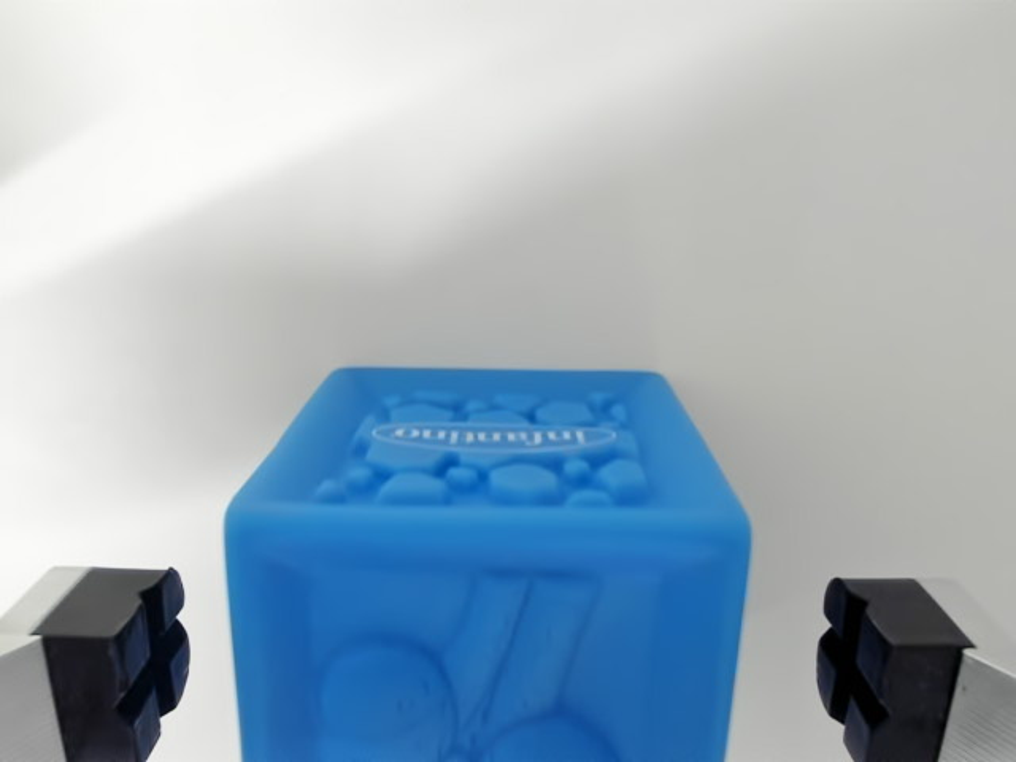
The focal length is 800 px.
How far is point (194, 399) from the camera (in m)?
0.13
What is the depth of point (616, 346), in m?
0.13
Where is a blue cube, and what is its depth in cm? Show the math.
Pixel: (488, 564)
Opposite edges: (229, 565), (746, 565)
Size in the image = 746 - 229 = 517 px
Actual size: about 5.5 cm
Depth = focal length * actual size / size in the image = 800 * 5.5 / 517 = 8.5 cm
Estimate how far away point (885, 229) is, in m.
0.13
